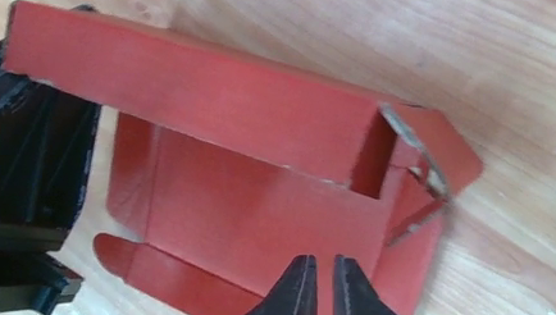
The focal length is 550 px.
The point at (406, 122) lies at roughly 13.6 cm from the camera.
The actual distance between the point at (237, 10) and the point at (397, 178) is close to 9.6 cm.
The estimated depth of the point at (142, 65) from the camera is 16.0 cm.
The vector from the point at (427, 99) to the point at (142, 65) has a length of 10.3 cm.
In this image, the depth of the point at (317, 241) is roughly 23.7 cm.
